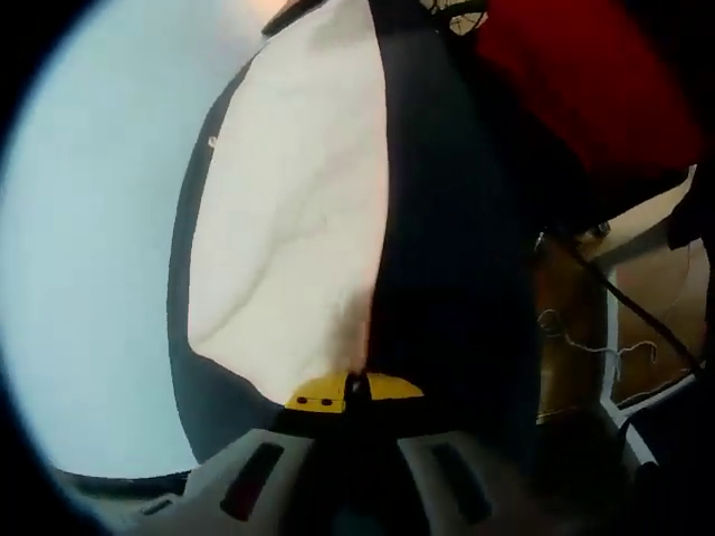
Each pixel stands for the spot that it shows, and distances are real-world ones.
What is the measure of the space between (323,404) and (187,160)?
0.792 m

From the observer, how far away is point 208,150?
1.249 ft

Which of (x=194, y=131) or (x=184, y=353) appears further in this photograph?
(x=194, y=131)

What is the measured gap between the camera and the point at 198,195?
34.6cm

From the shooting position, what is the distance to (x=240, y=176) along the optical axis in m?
0.233

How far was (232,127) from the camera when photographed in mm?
300

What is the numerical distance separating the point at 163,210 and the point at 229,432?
1.948 feet

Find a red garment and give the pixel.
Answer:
(592, 77)

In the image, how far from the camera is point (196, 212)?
33.4 cm

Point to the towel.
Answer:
(296, 211)

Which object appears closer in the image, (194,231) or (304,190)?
(304,190)

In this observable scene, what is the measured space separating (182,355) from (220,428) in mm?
185

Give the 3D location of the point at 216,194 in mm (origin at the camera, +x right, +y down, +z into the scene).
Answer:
(-206, -102, 275)

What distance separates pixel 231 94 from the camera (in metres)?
0.413

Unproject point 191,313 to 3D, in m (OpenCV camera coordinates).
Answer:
(-0.246, 0.065, 0.271)

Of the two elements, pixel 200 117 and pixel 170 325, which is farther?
pixel 200 117

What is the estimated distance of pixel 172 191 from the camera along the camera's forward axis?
492mm

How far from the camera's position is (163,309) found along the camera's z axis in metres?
0.445

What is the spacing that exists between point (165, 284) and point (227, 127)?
16.82 inches
